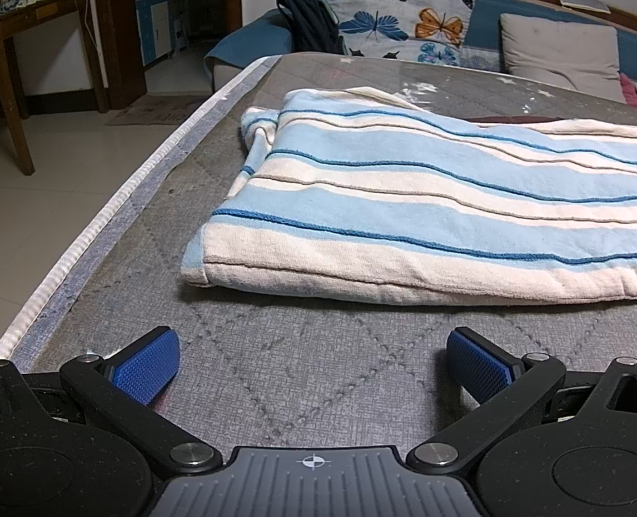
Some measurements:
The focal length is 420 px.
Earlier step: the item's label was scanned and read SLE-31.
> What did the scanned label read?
SLE-31
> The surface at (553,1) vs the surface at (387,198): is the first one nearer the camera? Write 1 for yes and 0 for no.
0
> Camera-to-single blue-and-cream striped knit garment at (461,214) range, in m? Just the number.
0.197
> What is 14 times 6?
14 times 6 is 84.
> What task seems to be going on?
It looks like fabric items are being folded or handled with the gripper.
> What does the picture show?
A gripper with blue pads faces a folded blue-and-cream striped cloth item on a grey quilted surface, with cushions and a doorway in the background.
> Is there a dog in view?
No, there isn't.
